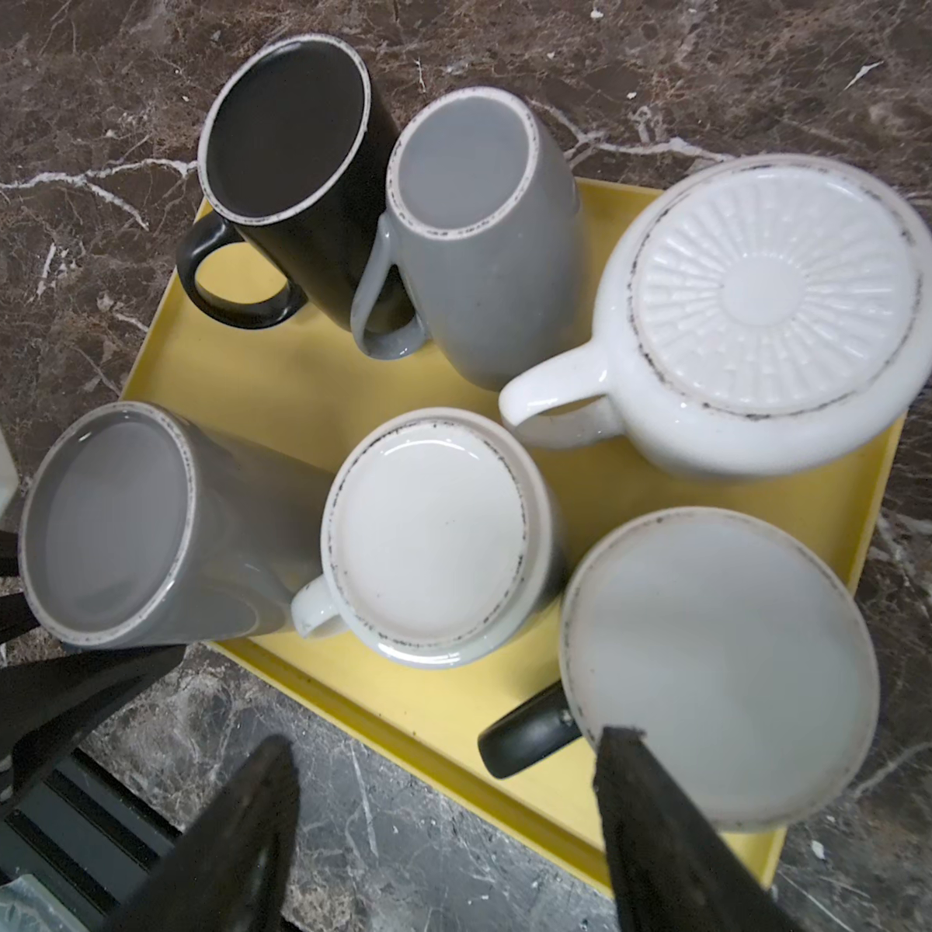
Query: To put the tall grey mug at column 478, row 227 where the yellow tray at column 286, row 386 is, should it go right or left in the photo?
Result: left
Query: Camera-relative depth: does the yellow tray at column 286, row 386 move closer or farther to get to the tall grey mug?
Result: closer
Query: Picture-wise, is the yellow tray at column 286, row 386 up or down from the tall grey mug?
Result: down
